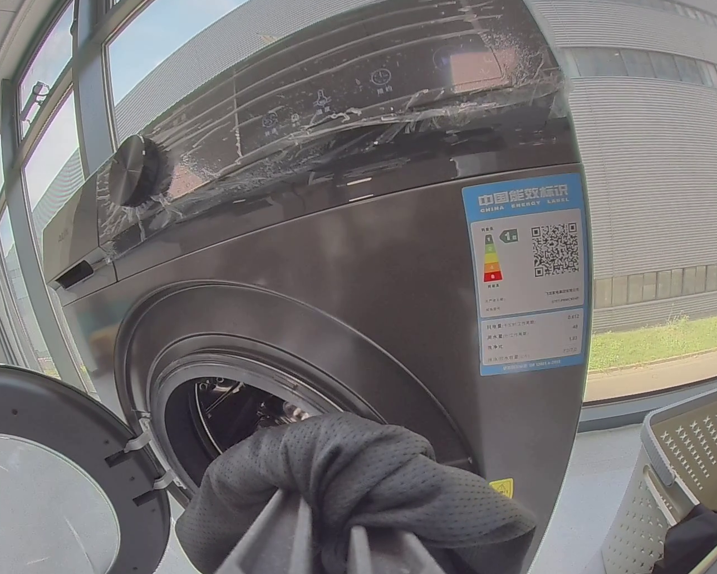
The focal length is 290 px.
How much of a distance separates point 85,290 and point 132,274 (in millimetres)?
121

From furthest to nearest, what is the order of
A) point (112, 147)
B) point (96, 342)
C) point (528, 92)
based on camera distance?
point (112, 147)
point (96, 342)
point (528, 92)

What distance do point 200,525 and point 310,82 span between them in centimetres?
21.9

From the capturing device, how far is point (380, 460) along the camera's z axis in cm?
7.0

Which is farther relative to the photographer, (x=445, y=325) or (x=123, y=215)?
(x=123, y=215)

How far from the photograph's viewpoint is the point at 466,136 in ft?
0.46

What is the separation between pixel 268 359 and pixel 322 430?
0.16m

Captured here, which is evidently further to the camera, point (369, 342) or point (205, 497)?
point (369, 342)

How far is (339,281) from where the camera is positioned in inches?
7.01

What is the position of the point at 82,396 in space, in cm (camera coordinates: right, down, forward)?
(-35.4, 13.5, 25.5)

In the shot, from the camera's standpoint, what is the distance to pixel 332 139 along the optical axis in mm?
149

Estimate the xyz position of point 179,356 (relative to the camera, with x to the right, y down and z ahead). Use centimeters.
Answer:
(-17.7, 6.7, 24.8)

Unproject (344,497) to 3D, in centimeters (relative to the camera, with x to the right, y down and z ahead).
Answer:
(-0.3, 5.7, 6.6)

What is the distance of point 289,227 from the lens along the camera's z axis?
0.18 meters

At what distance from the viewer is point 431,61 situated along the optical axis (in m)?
0.13

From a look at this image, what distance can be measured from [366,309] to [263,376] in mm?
108

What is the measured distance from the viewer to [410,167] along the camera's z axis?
15.1 cm

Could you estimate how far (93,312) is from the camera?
26.5 centimetres

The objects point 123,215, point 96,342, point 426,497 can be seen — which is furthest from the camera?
point 96,342

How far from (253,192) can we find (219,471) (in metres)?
0.15

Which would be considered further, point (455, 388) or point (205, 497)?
point (455, 388)

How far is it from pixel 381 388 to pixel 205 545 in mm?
145

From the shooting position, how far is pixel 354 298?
0.586ft
